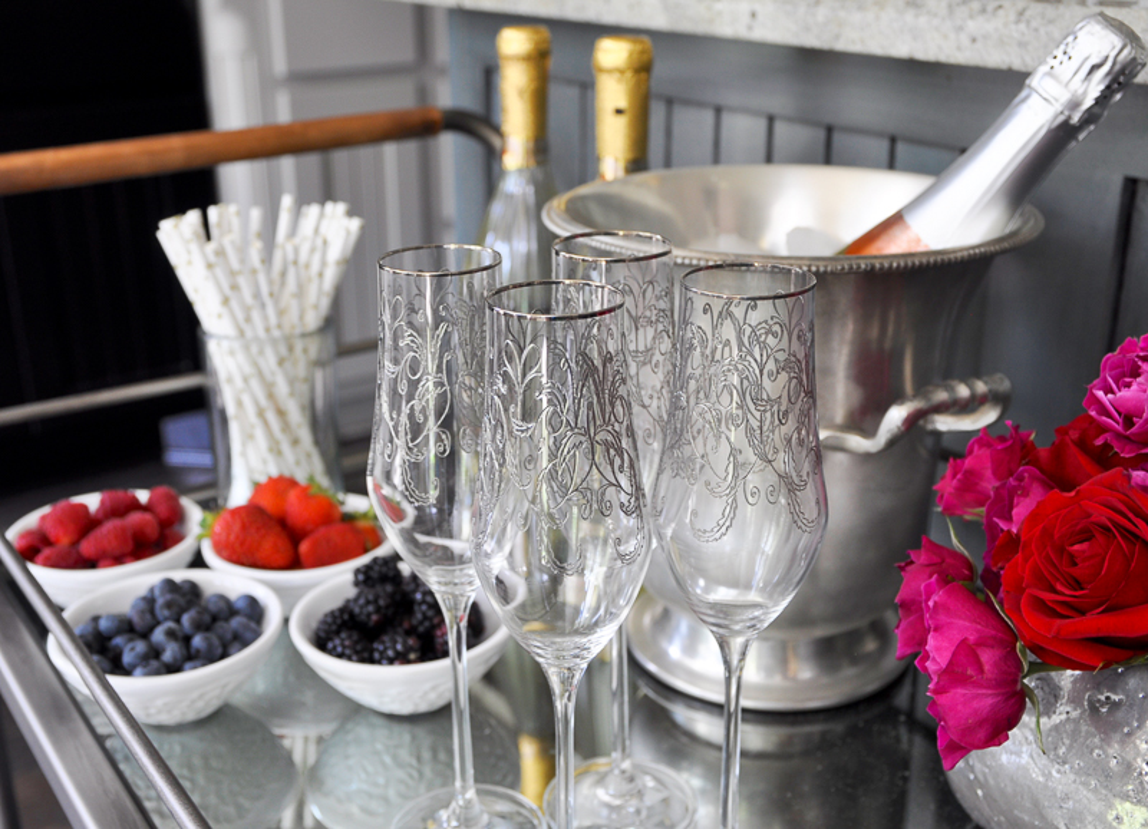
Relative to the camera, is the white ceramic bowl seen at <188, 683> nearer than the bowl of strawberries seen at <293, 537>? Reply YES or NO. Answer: YES
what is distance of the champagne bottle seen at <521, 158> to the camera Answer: About 99.6 centimeters
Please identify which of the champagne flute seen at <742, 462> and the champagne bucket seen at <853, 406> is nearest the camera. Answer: The champagne flute
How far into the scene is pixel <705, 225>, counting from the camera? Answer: About 90.7 centimeters
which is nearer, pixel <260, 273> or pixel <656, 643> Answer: Pixel <656, 643>
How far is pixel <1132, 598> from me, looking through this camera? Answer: About 66.0 centimeters
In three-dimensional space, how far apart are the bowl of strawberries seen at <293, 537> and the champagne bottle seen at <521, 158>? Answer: About 24.9 centimeters
